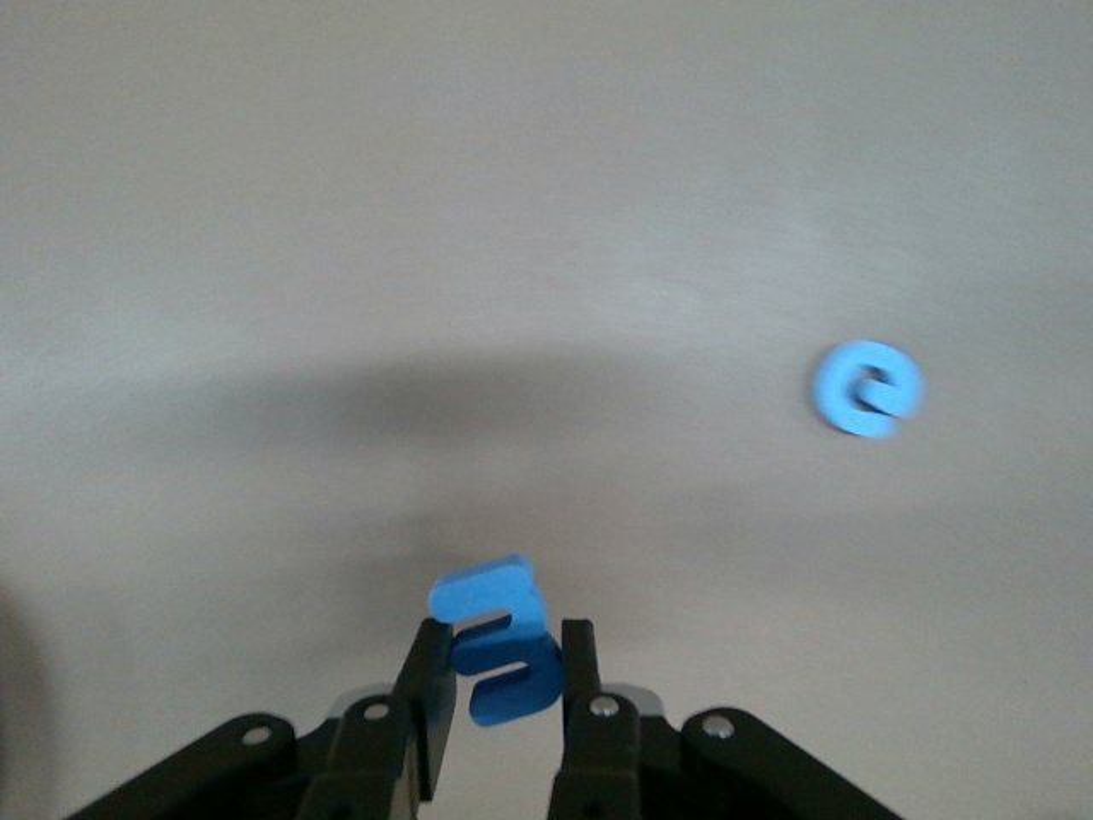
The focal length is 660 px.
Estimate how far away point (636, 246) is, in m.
0.23
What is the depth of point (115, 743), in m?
0.26
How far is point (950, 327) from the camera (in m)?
0.22
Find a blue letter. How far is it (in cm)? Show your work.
Location: (494, 641)
Edges: (473, 567), (527, 715)
Size in the image = sqrt((527 - 473)^2 + (715 - 567)^2) = 158 px
True size: about 3.6 cm
Depth = focal length * true size / size in the image = 660 * 3.6 / 158 = 15.0 cm
